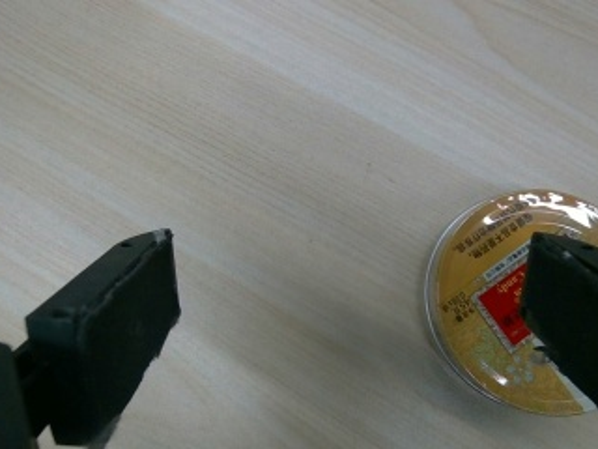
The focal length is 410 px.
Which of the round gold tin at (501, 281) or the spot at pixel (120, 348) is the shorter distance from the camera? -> The spot at pixel (120, 348)
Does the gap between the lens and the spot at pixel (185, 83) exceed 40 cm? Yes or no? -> No
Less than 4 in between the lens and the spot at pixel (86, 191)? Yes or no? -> No
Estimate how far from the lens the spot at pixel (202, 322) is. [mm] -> 150 mm
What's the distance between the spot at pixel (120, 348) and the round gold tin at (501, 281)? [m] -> 0.109 m
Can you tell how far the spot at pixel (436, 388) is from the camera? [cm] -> 14.3 cm
